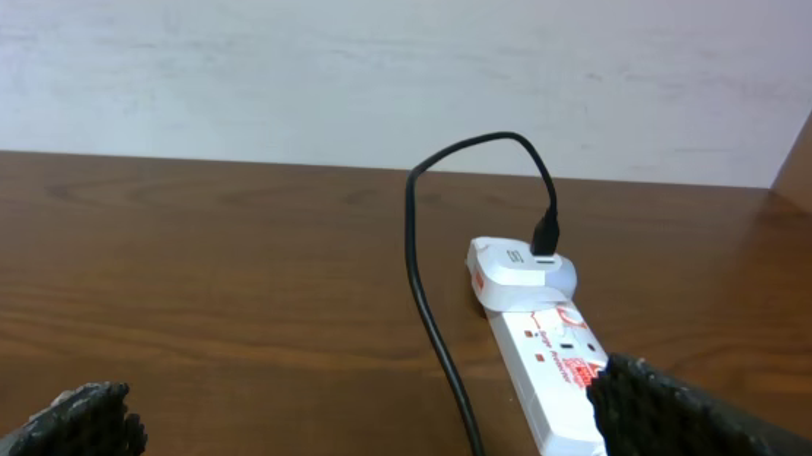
distance left right from fingers to the white adapter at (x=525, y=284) in millimeters? Tell me briefly.
Answer: Something like 125 mm to the right.
How far does the hand need to go straight ahead to be even with the white adapter in millimeters? Tell me briefly.
Answer: Approximately 216 mm.
